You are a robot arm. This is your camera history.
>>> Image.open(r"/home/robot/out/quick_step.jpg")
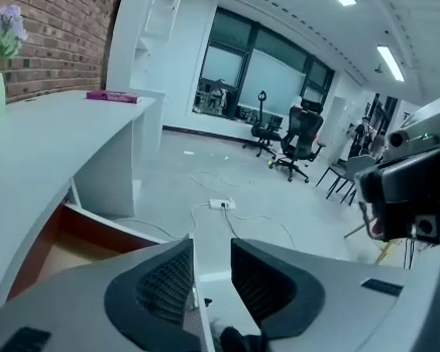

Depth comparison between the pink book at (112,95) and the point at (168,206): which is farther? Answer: Farther: the point at (168,206)
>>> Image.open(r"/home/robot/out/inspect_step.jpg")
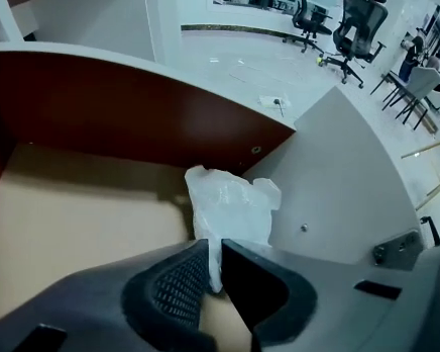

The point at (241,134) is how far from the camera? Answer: Close to 0.137 metres.
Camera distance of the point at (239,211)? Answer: Roughly 0.127 metres.
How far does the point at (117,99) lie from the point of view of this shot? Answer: Roughly 0.084 metres from the viewpoint.
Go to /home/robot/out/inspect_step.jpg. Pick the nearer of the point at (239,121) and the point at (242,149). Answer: It looks like the point at (239,121) is nearer.
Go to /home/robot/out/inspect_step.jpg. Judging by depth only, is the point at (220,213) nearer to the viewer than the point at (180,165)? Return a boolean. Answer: true
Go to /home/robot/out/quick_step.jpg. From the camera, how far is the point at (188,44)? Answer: Estimated at 2.263 metres.
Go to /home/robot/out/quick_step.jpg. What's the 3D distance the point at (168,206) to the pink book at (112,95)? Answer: That's roughly 0.929 metres.
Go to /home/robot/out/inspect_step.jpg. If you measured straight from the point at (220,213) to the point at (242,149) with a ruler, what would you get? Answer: 0.071 metres
